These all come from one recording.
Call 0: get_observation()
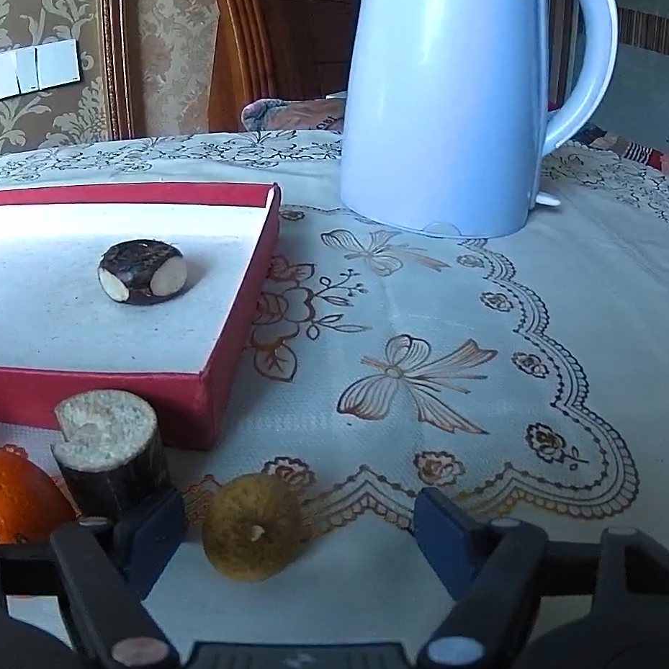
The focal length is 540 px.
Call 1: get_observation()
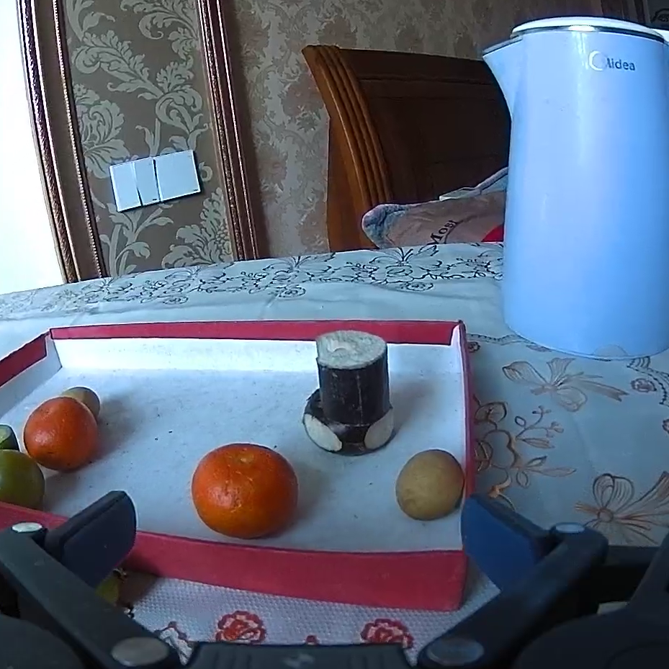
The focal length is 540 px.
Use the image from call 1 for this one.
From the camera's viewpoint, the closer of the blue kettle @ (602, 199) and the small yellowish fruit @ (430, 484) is the small yellowish fruit.
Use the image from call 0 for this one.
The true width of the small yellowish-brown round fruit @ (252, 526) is 2.9 centimeters.
